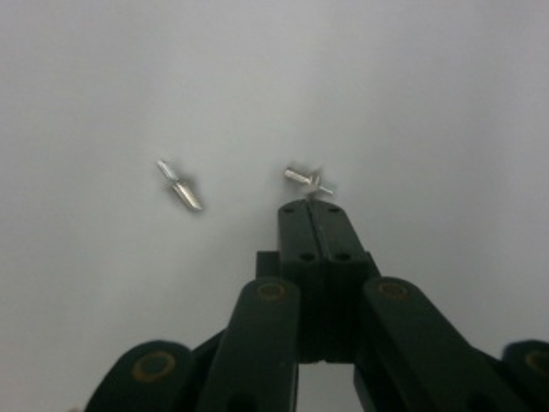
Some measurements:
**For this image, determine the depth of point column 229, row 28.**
Roughly 12.1 centimetres from the viewpoint.

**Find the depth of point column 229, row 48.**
That's 12.0 centimetres.

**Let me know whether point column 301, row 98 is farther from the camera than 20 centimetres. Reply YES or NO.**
NO

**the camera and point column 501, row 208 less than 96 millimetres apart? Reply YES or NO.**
NO

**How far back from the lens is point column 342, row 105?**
Somewhere near 12.2 centimetres.

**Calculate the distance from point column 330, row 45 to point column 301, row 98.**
Best guess: 2.1 centimetres.

